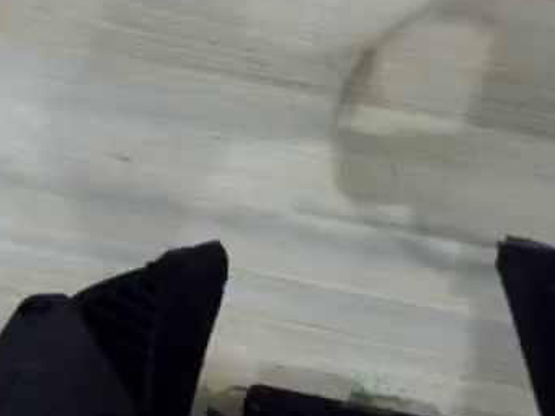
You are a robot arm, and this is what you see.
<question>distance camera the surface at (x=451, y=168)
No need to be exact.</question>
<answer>17 in.</answer>
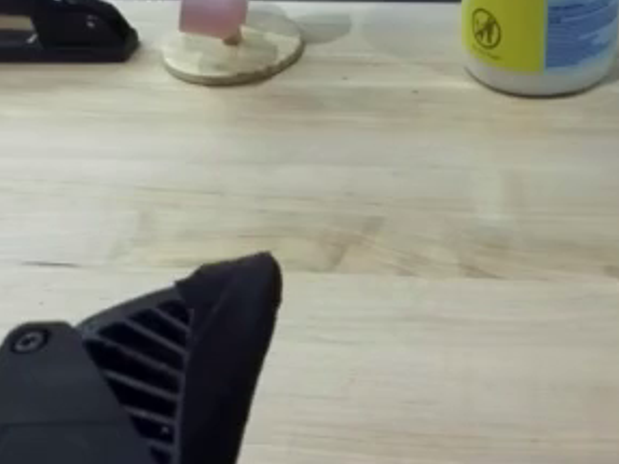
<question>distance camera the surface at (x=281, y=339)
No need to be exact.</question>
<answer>15 in.</answer>
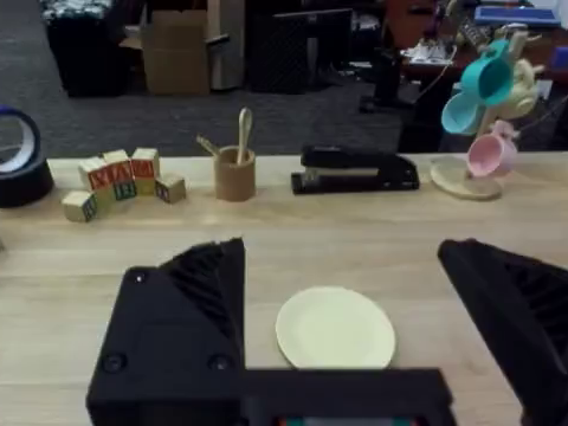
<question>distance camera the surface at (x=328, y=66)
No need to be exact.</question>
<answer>142 in.</answer>
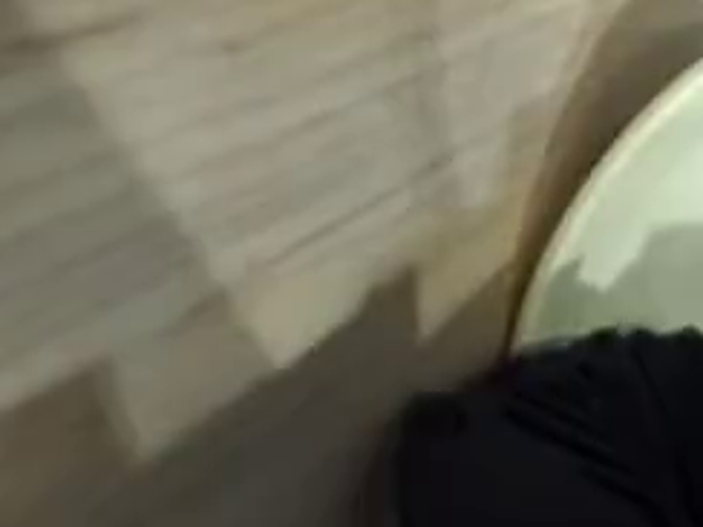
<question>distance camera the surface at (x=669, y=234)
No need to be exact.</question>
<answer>8 in.</answer>
